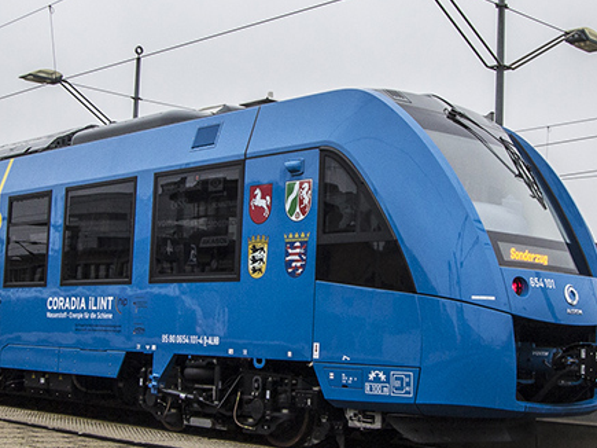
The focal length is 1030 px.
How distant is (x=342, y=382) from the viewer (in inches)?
308

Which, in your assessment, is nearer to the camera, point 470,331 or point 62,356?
point 470,331

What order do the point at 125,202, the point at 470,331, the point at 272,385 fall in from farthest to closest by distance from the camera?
1. the point at 125,202
2. the point at 272,385
3. the point at 470,331

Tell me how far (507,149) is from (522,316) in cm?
202

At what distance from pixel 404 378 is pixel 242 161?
8.24ft

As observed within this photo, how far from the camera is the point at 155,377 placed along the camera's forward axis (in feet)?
31.3

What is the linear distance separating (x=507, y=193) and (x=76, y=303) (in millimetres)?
4675

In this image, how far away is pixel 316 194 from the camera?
27.0 ft

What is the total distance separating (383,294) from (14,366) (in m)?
5.52

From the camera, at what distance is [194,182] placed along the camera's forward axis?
30.7ft

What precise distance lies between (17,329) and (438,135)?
227 inches

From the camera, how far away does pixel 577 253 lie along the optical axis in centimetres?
860

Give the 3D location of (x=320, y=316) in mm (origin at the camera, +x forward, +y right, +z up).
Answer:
(8018, 162, -708)

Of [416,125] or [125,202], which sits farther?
[125,202]

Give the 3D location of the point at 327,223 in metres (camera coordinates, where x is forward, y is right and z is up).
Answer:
(8.11, 0.22, 0.01)

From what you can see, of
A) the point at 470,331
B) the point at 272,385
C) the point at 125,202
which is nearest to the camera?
the point at 470,331

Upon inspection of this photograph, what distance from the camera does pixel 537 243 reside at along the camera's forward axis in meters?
8.00

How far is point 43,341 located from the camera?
36.2ft

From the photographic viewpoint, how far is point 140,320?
31.6ft

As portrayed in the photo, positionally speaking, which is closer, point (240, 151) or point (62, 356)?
point (240, 151)

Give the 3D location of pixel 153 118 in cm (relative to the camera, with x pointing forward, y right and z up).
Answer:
(1047, -149, 108)

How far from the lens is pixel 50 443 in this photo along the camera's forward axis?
26.1 ft

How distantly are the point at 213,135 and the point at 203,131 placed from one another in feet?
0.61
